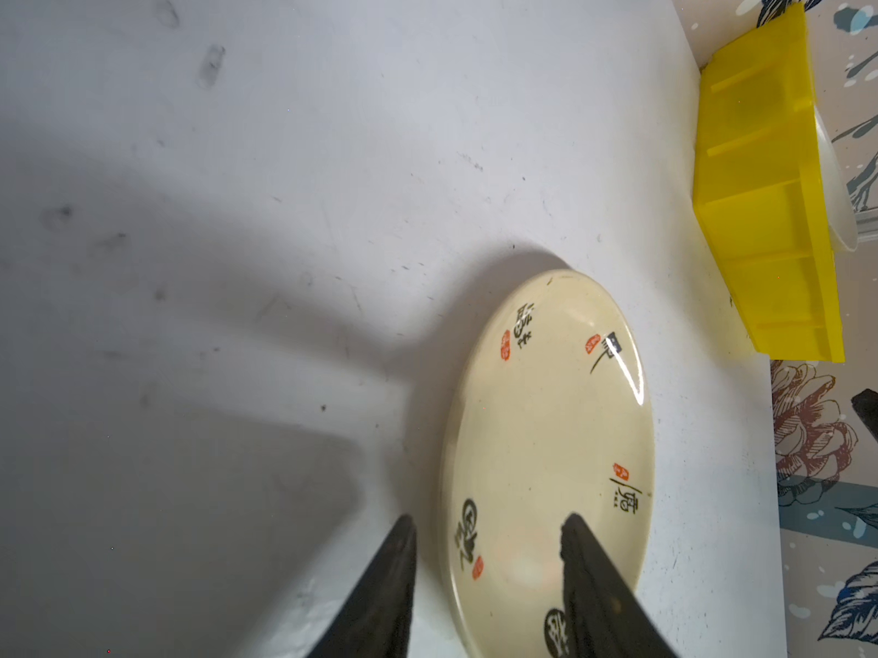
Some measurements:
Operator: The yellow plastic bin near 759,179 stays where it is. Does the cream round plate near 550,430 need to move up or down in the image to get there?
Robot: Up.
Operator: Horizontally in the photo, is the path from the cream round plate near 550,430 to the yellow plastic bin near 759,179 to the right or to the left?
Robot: Right.
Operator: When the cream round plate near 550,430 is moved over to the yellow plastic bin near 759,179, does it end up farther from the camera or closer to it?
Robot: Farther.
